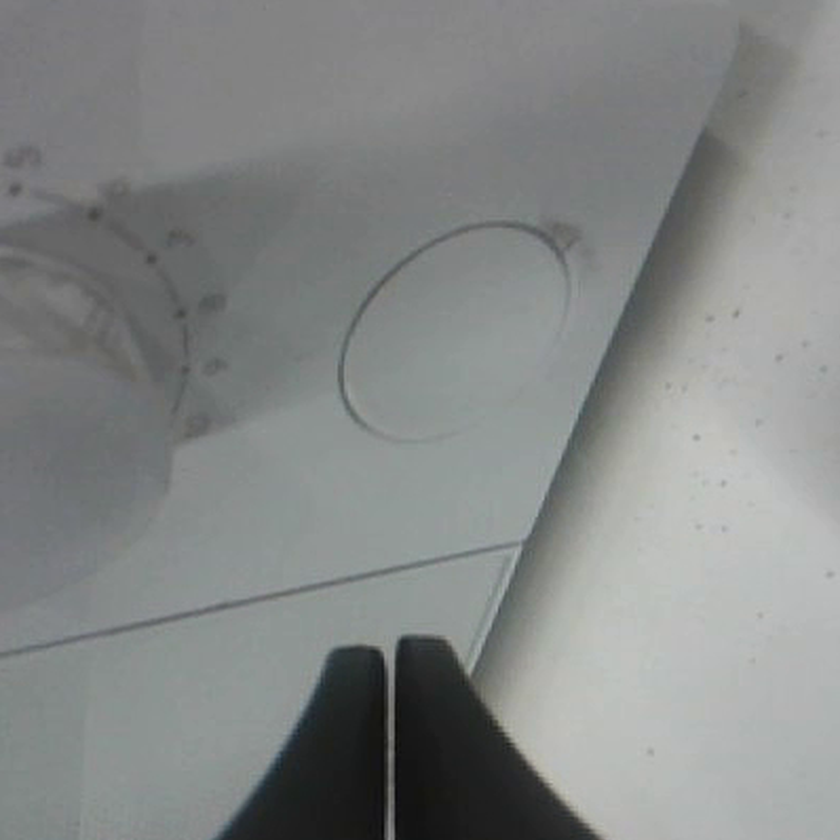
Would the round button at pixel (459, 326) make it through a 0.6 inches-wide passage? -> nope
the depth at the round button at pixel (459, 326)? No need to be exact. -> The depth is 13 centimeters.
